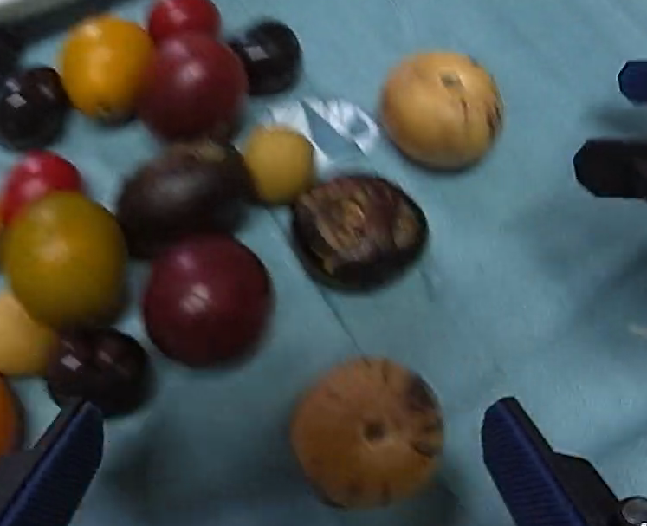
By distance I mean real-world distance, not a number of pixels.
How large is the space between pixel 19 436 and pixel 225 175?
104mm

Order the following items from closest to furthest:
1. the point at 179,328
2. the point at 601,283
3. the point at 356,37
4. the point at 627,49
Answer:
the point at 179,328 → the point at 601,283 → the point at 356,37 → the point at 627,49

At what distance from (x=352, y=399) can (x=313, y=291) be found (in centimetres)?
4.8

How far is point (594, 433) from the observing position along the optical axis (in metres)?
0.159

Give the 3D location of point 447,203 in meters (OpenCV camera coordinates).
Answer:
(0.046, -0.022, 0.192)

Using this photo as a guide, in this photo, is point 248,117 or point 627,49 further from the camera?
point 627,49

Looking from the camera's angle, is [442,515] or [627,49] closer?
[442,515]

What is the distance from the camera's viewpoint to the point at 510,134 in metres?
0.208

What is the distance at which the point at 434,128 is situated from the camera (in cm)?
17.5

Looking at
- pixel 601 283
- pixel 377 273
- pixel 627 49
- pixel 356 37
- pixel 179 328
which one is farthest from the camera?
pixel 627 49

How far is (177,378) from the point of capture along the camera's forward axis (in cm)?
15.8

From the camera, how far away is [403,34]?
0.224 meters

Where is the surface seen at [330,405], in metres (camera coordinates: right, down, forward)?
(0.002, 0.037, 0.135)

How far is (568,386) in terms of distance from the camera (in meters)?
0.167

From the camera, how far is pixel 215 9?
0.194m

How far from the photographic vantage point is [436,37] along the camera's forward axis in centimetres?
22.6

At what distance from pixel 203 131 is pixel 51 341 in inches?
3.34

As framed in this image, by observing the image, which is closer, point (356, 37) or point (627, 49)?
point (356, 37)

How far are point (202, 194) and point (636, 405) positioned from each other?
6.40 inches

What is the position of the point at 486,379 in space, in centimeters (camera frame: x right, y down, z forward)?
(5.4, 3.9, 16.8)

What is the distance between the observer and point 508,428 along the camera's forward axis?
0.334ft

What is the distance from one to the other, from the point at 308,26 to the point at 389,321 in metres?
0.134

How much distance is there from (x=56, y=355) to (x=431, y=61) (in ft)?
0.522
